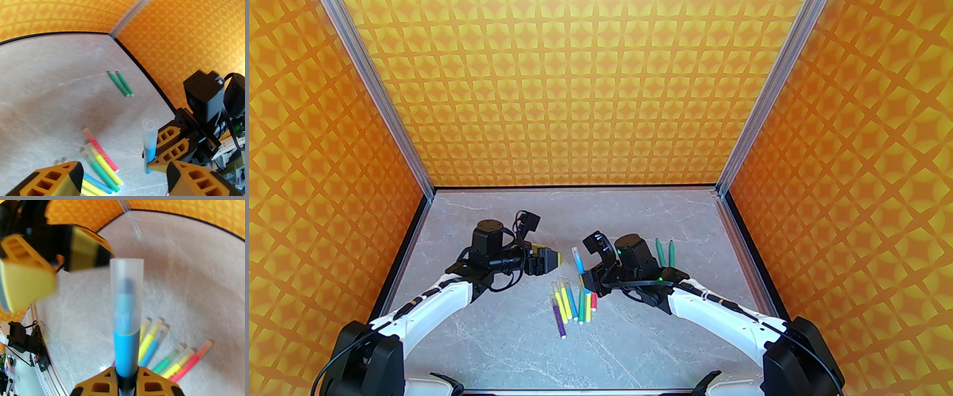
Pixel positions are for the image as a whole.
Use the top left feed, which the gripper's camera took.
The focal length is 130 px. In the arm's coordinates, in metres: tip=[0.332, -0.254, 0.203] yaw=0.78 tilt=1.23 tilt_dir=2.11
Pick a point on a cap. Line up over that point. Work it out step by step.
Cap: pixel (150, 130)
Where the gripper would land: (63, 174)
Gap right in the image ≈ 0.028 m
Gap up in the image ≈ 0.030 m
Image right, in the arm's axes = (cos(yaw), sin(yaw)) = (cos(0.78), sin(0.78)) = (0.711, 0.703)
Image up, in the arm's axes = (-sin(yaw), cos(yaw)) = (-0.703, 0.711)
Move = gap right · image right + gap up · image up = 0.028 · (0.711, 0.703) + 0.030 · (-0.703, 0.711) = (-0.001, 0.041) m
New position = tip + move = (0.332, -0.254) + (-0.001, 0.041) = (0.331, -0.213) m
Distance to move = √((-0.001)² + 0.041²) = 0.041 m
Lined up before the move (within 0.02 m)? 0.041 ≥ 0.02, so no
